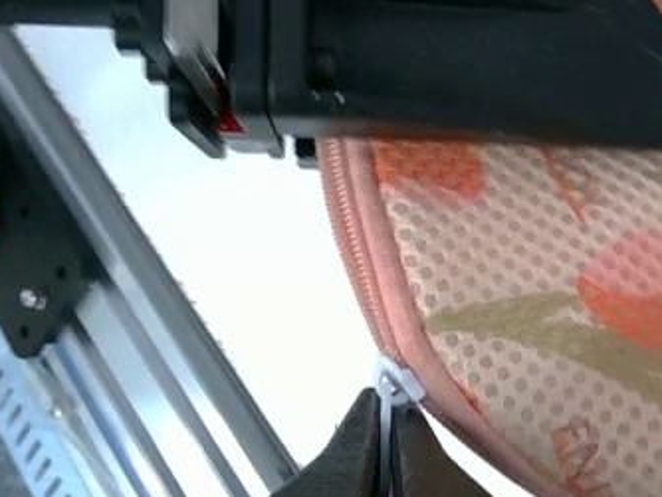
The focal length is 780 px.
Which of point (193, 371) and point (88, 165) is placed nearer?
point (193, 371)

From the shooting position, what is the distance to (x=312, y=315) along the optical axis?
0.934 ft

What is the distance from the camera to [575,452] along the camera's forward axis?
13.7 cm

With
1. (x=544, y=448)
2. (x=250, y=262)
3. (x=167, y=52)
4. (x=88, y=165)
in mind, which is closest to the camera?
(x=167, y=52)

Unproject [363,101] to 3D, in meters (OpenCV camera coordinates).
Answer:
(0.005, -0.023, 0.125)

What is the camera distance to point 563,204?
14.8 cm

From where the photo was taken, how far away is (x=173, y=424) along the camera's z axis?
1.072 feet

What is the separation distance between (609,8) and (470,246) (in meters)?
0.049

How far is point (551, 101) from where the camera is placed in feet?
0.447

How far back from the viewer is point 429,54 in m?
0.135

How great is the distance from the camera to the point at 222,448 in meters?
0.310

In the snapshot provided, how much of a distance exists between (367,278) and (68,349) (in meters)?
0.263

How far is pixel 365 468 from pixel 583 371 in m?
0.059

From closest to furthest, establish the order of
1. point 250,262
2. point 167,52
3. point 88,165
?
point 167,52 → point 250,262 → point 88,165

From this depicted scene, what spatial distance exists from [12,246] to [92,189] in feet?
0.181

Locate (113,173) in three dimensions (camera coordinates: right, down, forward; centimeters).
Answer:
(-9.5, -3.2, 35.4)

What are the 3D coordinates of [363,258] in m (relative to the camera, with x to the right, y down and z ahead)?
(0.006, 0.002, 0.144)

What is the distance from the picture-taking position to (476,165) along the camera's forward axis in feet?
0.489

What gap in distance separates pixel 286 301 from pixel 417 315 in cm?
15.5

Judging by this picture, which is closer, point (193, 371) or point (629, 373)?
point (629, 373)

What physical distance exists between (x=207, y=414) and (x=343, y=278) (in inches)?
3.47

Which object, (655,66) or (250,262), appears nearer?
(655,66)

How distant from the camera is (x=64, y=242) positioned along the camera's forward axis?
0.360 metres
